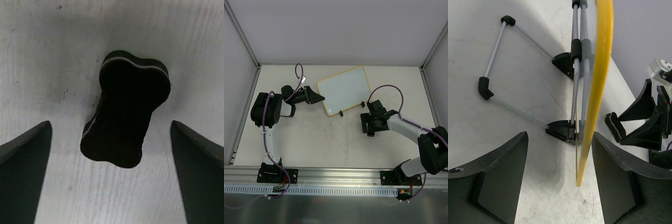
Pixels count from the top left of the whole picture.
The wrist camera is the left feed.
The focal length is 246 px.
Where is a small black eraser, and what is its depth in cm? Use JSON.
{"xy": [127, 108], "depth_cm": 14.0}
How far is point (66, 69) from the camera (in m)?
0.152
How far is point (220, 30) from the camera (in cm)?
13.7
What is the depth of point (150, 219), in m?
0.211
